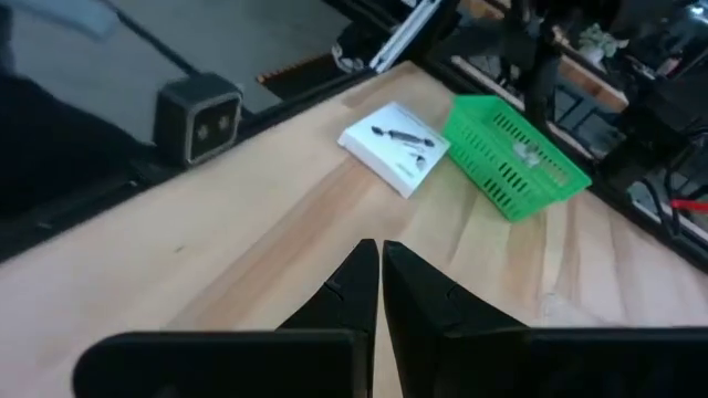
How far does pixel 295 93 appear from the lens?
34.6cm

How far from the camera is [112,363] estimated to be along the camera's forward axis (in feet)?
0.118

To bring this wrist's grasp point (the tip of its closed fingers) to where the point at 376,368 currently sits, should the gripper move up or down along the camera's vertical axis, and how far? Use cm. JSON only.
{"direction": "down", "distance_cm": 7.8}

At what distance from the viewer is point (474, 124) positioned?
36.2cm

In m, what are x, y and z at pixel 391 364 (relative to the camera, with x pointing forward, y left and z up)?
(0.208, -0.023, -0.096)

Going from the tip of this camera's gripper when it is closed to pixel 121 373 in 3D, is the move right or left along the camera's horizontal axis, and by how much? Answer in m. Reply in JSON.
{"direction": "left", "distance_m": 0.034}

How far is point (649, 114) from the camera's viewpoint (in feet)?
1.543

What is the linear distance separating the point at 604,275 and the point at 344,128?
0.317 m

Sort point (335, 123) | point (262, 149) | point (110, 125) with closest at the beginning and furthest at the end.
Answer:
point (110, 125)
point (262, 149)
point (335, 123)

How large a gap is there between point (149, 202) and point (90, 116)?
7.7 cm

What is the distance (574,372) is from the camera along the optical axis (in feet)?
0.121

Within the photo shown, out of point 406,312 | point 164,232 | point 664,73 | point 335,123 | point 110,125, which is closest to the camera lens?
point 406,312

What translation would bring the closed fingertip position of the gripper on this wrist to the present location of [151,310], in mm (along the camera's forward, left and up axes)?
(60, 105, -34)

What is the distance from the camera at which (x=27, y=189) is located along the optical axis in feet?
0.595

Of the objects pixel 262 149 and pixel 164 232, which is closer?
pixel 164 232

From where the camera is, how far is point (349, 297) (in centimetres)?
6.9

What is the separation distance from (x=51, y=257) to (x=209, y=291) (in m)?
0.072

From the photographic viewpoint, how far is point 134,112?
0.246 m

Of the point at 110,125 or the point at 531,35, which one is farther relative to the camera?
the point at 531,35

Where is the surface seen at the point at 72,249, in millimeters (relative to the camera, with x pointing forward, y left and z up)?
(173, 135, -25)

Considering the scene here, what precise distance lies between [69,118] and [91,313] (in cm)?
13.1

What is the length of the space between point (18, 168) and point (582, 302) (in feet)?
1.413

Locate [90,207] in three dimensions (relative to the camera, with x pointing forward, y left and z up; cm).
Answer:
(19.0, 13.9, -0.5)

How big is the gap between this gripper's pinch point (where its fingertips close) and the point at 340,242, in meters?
0.144

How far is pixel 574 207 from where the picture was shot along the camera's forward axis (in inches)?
18.14

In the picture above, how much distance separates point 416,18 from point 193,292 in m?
0.449

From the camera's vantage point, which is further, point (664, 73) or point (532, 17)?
point (664, 73)
